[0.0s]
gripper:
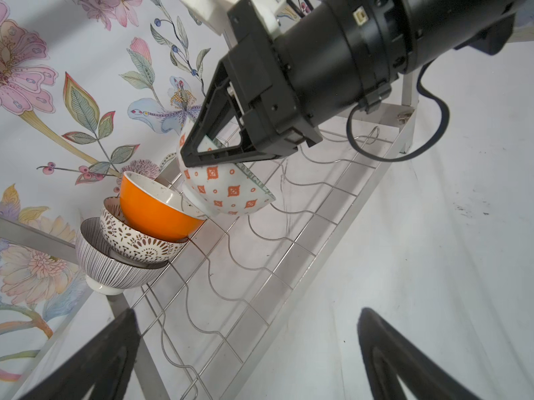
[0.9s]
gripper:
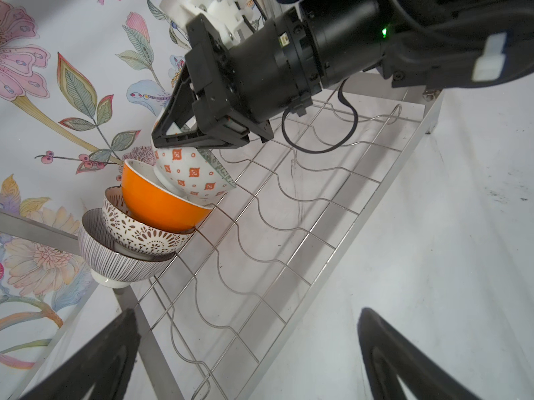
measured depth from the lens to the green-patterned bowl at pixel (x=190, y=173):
22.0 centimeters
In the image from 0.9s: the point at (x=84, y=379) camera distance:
6.2 centimeters
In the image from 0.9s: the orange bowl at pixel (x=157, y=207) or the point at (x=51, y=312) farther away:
the point at (x=51, y=312)
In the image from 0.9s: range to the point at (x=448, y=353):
19.2 centimeters
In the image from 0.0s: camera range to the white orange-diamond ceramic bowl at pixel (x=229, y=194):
18.8 centimeters
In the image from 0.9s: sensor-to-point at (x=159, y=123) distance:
20.3 centimeters
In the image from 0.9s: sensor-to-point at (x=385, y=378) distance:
8.6 centimeters
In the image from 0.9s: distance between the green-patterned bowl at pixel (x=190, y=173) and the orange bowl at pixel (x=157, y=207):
5.3 centimeters
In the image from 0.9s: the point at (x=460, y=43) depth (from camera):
10.5 centimeters
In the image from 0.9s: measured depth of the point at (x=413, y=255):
23.0 centimeters
